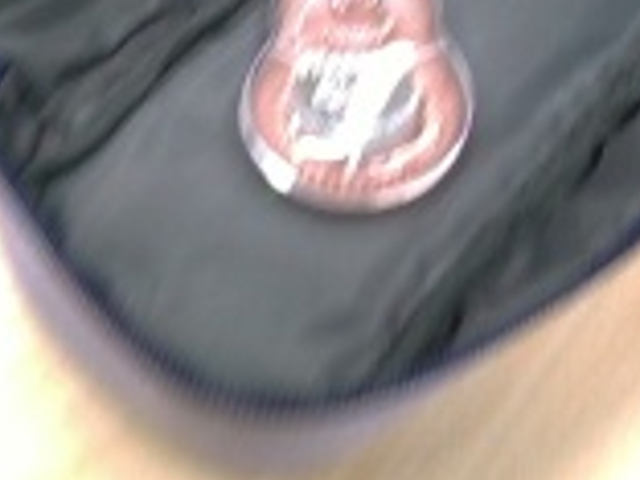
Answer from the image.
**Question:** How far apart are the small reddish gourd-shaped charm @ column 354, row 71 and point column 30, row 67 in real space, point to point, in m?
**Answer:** 0.079 m.

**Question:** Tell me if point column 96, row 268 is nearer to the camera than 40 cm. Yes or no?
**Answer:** Yes.

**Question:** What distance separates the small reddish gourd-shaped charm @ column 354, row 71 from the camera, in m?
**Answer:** 0.216 m.

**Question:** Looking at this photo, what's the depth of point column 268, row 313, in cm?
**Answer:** 20.3 cm.

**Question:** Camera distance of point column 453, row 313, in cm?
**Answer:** 20.3 cm.

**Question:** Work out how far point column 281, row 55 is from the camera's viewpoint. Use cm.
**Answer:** 22.3 cm.

